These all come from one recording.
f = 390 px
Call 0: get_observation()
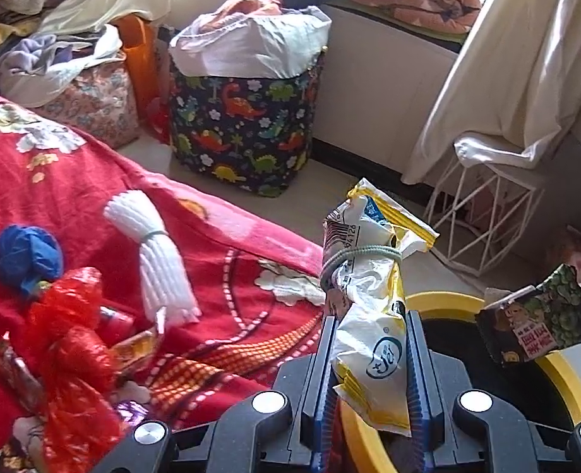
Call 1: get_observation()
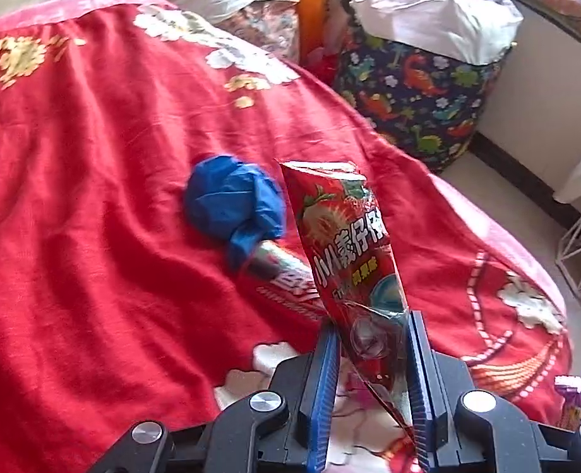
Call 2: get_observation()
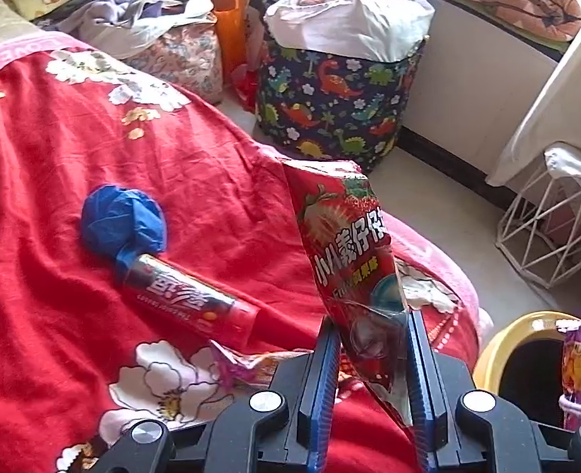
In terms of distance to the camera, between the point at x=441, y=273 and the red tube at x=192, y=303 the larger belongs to the point at x=441, y=273.
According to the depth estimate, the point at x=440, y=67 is 126.9 cm from the camera.
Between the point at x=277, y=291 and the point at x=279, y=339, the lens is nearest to the point at x=279, y=339.
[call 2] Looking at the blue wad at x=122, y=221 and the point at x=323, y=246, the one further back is the blue wad at x=122, y=221.
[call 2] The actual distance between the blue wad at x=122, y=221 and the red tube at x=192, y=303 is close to 8.4 cm.
